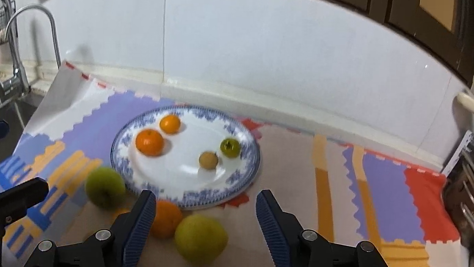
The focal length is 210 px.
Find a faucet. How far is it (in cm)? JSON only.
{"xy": [57, 58], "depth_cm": 34.7}
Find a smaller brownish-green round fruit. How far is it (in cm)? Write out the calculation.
Location: (230, 147)
Edges: (230, 137), (230, 158)
Size in pixels = 158 − 137 = 21 px
Physical size ≈ 3.0 cm
Distance = focal length × physical size ÷ size in pixels = 210 × 3.0 ÷ 21 = 30.0 cm
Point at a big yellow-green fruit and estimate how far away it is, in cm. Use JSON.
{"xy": [200, 237], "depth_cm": 16.7}
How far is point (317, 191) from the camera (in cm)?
26.8
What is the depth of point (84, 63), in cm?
45.4
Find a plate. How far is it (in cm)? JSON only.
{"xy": [173, 175], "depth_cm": 27.3}
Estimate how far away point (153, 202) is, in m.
0.111
